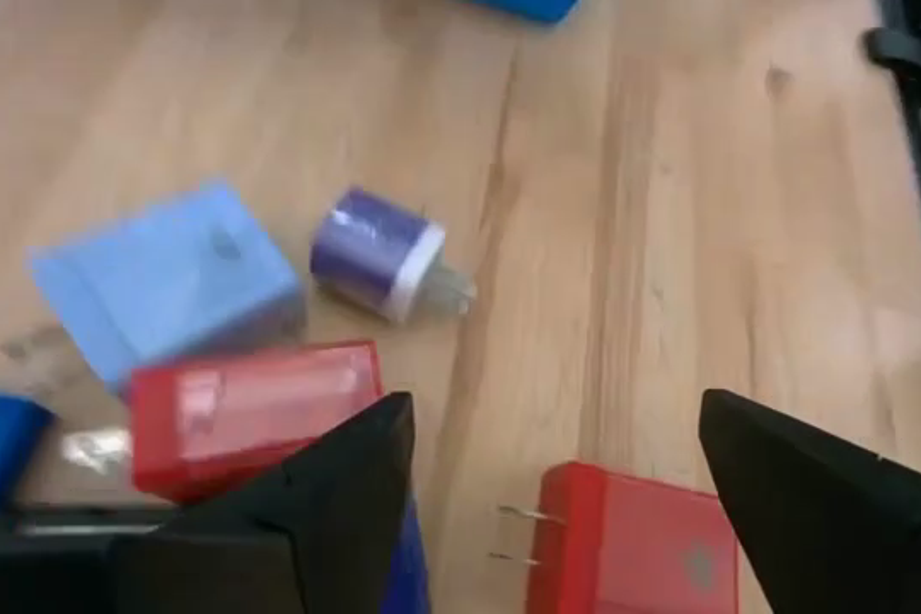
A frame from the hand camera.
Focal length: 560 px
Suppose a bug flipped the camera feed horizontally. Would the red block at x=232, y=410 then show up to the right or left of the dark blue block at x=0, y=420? left
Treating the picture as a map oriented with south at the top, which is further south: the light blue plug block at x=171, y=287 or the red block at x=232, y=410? the light blue plug block
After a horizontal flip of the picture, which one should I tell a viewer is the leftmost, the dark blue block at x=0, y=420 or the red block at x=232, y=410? the red block
